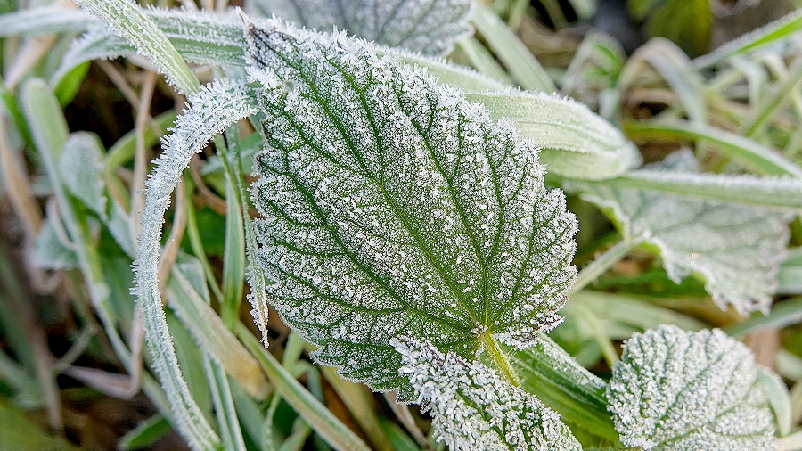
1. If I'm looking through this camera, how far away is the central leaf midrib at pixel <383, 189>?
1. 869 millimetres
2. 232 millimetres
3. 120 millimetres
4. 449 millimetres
3
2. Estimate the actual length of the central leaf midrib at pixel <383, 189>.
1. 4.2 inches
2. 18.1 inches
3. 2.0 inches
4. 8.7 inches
3
